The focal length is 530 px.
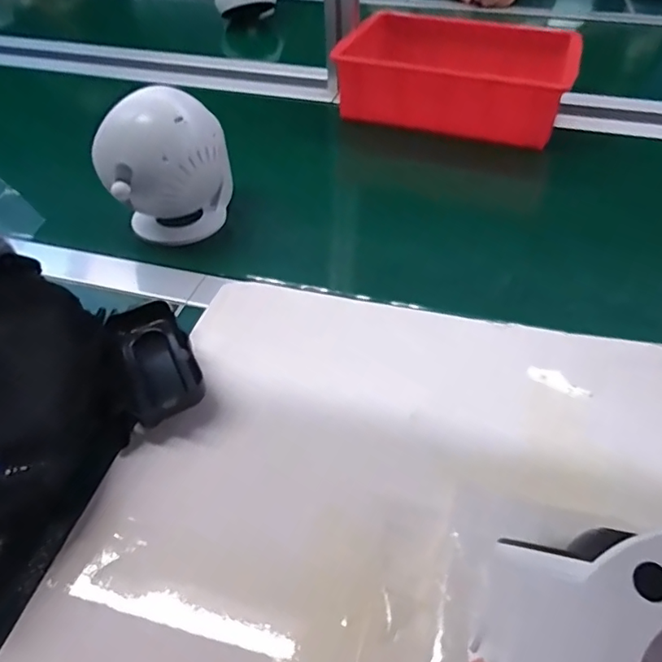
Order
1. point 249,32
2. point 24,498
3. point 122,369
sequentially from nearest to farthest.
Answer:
point 24,498 < point 122,369 < point 249,32

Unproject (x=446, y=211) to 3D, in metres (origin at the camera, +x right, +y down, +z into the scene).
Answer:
(0.201, -0.209, 0.905)

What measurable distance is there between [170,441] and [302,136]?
733mm

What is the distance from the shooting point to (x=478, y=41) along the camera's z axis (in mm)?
707

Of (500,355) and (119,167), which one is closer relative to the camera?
(500,355)

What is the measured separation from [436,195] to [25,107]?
776mm

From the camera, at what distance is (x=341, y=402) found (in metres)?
0.38

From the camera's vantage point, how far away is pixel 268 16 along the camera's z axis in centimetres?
98.1

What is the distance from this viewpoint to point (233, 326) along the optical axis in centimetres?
42.8

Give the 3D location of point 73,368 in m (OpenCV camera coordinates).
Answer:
(-0.159, 0.023, 0.336)

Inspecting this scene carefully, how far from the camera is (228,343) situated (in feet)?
1.36

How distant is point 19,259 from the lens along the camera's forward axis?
43.9cm

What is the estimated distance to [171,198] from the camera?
0.48 meters

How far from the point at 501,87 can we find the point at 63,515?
0.59m

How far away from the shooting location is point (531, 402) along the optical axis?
1.233 feet

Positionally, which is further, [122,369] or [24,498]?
[122,369]

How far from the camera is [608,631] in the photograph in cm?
15.6

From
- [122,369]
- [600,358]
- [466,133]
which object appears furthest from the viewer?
[466,133]

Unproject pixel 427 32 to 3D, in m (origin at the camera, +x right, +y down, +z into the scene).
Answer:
(0.135, -0.419, 0.721)

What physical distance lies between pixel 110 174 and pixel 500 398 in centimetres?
37.3

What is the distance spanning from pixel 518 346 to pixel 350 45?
516mm

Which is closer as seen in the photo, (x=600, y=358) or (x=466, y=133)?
(x=600, y=358)

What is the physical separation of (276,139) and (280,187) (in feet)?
0.31
